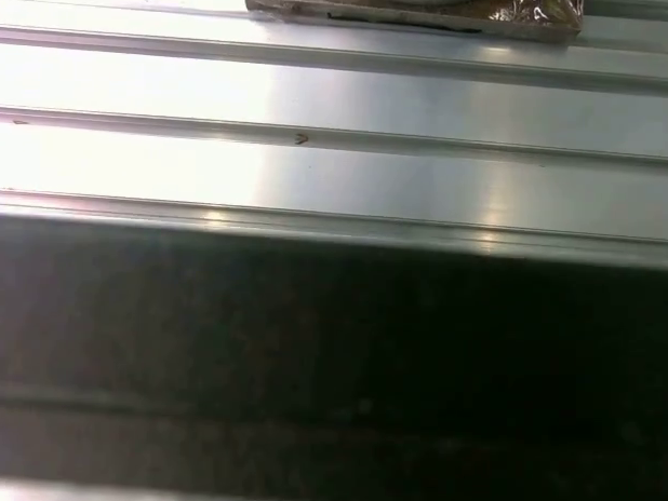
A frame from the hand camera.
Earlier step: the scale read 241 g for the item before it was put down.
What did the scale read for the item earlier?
The scale read 241 g.
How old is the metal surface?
Can't tell from the photo
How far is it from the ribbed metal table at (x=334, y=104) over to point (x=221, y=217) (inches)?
Straight line: 3.0 inches.
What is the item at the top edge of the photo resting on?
A grooved metal surface
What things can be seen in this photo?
A grooved metal surface, a dark front panel, and a partly visible item with shiny clear wrapping
